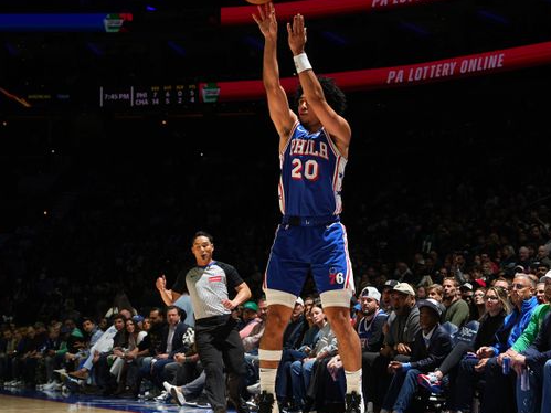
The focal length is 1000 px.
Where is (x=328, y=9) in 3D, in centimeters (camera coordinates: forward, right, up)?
(2604, 137, 512)

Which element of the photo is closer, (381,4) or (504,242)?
(504,242)

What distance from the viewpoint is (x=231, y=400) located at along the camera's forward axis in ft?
32.9

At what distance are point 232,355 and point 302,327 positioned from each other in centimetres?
208

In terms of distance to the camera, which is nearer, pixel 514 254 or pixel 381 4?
pixel 514 254

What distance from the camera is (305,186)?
6320 mm

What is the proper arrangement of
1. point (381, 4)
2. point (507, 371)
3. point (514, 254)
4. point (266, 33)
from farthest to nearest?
point (381, 4) → point (514, 254) → point (507, 371) → point (266, 33)

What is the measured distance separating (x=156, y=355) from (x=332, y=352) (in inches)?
164

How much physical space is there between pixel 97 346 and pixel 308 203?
31.3 feet

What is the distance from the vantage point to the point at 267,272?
6475 millimetres

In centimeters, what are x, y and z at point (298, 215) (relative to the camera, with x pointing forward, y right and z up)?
(634, 15, -6)

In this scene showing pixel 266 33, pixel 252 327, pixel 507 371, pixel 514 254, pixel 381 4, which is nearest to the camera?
pixel 266 33

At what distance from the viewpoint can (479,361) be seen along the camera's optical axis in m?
8.86

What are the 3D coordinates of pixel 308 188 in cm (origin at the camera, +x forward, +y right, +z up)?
(631, 21, 11)

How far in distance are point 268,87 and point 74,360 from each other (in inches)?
433

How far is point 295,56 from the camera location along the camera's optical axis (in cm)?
631

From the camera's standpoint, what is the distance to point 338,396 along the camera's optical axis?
10.5 m

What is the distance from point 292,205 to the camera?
6.36 meters

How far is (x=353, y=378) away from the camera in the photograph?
20.8 feet

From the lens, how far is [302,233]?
635 cm

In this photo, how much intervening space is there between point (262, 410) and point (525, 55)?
18.4 meters

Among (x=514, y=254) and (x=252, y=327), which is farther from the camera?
(x=514, y=254)

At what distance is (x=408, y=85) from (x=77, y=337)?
1246 centimetres
